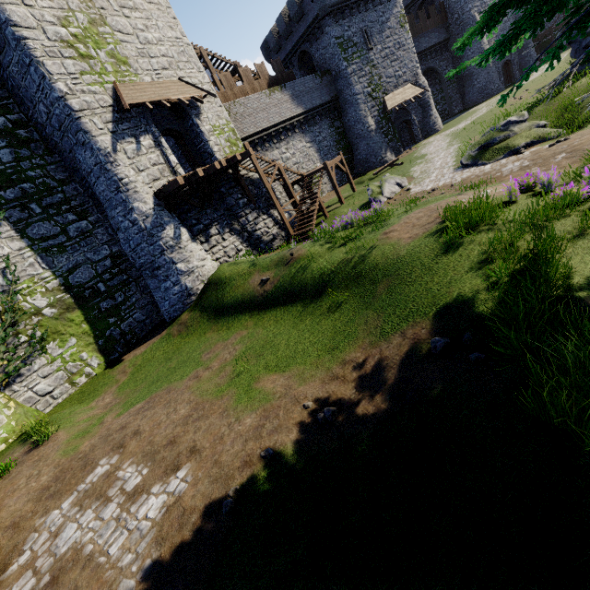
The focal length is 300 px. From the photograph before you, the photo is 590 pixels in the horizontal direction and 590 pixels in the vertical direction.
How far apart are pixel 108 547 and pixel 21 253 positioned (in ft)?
42.0

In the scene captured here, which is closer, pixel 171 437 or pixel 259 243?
pixel 171 437

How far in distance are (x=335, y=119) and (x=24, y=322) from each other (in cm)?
3047

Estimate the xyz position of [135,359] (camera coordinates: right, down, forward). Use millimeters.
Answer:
(-7509, 3025, 13930)

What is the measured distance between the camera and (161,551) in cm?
476

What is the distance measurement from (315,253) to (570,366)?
9139 millimetres

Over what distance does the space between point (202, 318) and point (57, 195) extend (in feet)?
29.5

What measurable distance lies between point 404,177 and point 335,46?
1734cm

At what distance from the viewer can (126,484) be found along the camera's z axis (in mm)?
6598

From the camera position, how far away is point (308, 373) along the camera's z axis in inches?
287

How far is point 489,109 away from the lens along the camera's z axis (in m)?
29.2

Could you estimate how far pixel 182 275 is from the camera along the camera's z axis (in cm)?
1473

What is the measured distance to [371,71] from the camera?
29.2 meters

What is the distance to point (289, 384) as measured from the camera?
724 centimetres

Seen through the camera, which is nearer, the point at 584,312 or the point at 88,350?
the point at 584,312

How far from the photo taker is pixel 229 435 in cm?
645

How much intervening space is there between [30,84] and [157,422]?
1490 cm

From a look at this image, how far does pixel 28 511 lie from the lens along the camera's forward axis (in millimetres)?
7129

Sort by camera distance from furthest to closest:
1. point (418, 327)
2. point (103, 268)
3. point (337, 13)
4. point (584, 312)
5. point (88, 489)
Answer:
1. point (337, 13)
2. point (103, 268)
3. point (88, 489)
4. point (418, 327)
5. point (584, 312)

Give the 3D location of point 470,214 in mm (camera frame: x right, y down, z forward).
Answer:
(4353, -2000, 7312)

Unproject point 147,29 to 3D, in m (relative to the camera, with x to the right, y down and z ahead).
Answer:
(-7.90, -14.28, 15.84)

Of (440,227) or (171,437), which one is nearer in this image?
(171,437)

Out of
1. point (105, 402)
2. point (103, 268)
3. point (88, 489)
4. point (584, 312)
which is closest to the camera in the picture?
point (584, 312)
